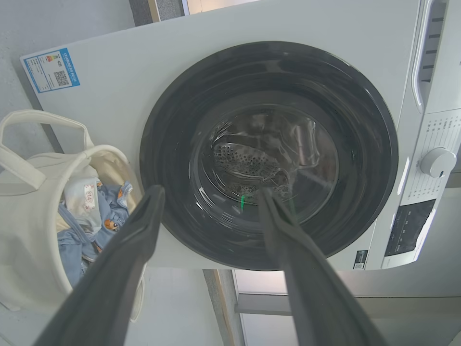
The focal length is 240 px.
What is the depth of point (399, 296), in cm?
178.5
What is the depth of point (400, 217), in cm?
50.3
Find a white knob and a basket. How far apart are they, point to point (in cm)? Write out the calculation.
White knob: at (438, 162), depth ≈ 42.4 cm
Basket: at (7, 230), depth ≈ 31.0 cm
Offset in the image plane ≈ 69.9 cm
Depth offset = 42.4 − 31.0 = 11.4 cm
Straight-line distance = √(offset in the image plane² + depth offset²) = √(69.9² + 11.4²) = 70.8 cm
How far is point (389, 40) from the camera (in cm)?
33.9
